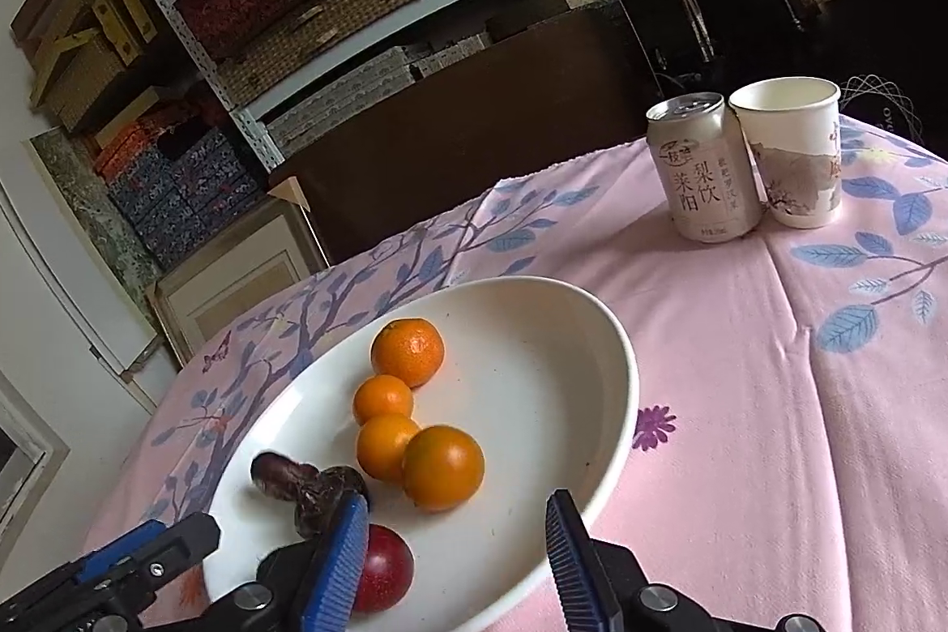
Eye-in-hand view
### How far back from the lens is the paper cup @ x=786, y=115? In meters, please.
The paper cup @ x=786, y=115 sits about 0.202 m away.

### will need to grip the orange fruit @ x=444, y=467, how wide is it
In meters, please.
About 0.037 m, judging by the image.

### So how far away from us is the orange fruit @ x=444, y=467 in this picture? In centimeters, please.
Somewhere near 21.8 cm.

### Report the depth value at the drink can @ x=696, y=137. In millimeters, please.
Maybe 246 mm.

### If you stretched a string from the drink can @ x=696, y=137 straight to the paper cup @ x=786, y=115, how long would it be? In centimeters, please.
Just about 5.9 cm.

